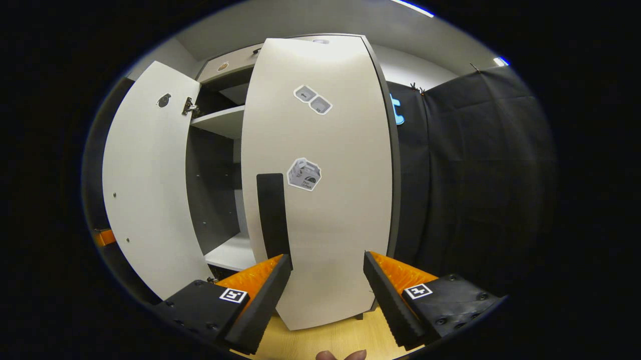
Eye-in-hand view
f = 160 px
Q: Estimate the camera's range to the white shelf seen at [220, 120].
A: Roughly 0.326 m
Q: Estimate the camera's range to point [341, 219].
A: Roughly 0.260 m
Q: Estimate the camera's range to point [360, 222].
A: Roughly 0.262 m
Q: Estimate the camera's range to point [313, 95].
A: Roughly 0.246 m
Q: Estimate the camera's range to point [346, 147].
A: Roughly 0.254 m
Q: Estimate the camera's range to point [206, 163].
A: Roughly 0.395 m
